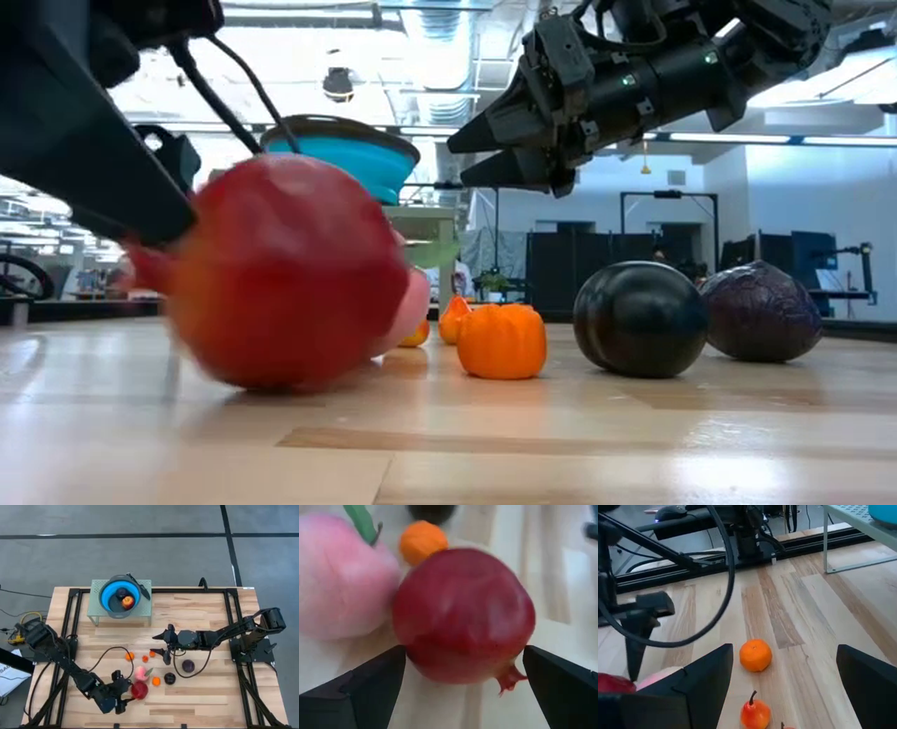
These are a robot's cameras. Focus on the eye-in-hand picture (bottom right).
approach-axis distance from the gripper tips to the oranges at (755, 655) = 13 cm.
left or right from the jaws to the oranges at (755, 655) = Left.
